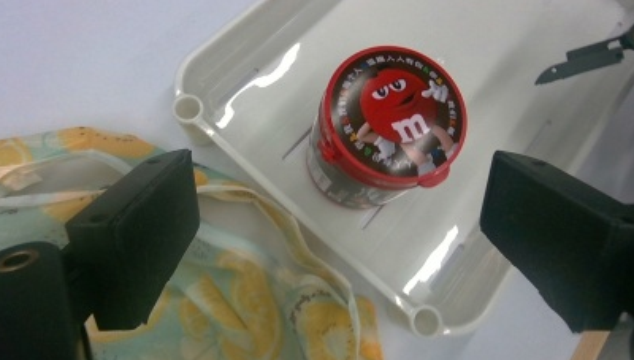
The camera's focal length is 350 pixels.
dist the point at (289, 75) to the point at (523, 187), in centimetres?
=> 17.8
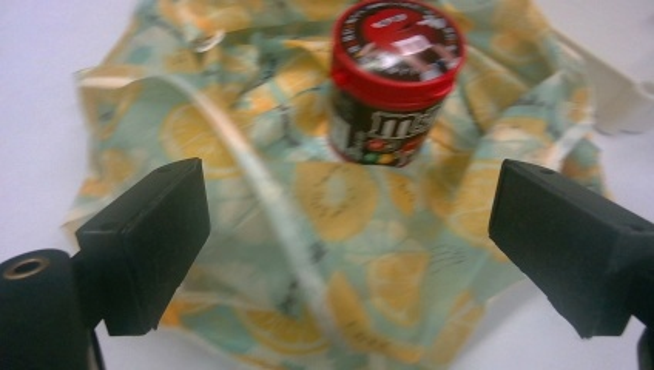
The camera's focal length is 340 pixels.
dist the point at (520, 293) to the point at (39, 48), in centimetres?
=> 37.1
